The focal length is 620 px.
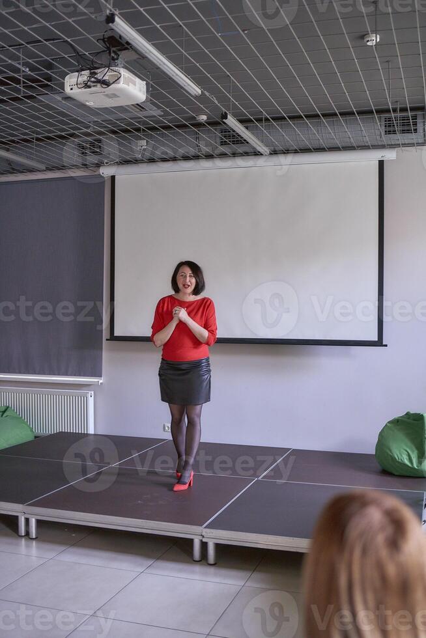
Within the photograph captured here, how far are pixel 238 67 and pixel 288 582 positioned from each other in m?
3.19

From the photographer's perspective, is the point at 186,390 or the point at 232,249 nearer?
the point at 186,390

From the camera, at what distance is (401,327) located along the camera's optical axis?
514 centimetres

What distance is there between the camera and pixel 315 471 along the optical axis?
178 inches

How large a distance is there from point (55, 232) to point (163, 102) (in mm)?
2073

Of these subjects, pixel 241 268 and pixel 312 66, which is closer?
pixel 312 66

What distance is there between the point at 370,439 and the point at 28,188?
412cm

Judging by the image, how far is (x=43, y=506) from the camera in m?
3.66

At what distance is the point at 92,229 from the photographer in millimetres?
6051

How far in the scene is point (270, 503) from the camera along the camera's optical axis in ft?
12.2

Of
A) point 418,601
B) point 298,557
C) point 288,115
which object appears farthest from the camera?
point 288,115

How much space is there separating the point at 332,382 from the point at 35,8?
3.58 metres

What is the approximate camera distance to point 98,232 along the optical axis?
603cm

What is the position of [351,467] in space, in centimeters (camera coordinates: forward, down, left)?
(462, 110, -103)

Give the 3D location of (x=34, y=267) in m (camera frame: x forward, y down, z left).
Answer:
(6.32, -0.53, 1.81)

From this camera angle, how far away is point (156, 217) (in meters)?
5.79

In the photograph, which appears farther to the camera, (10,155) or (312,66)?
(10,155)

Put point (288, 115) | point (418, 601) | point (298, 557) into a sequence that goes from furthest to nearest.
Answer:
1. point (288, 115)
2. point (298, 557)
3. point (418, 601)

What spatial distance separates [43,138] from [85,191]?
0.71m

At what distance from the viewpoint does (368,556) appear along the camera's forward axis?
761mm

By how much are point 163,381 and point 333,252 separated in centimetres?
202

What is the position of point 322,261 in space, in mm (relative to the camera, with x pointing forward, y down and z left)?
(5258, -488, -923)

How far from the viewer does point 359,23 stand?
356 cm
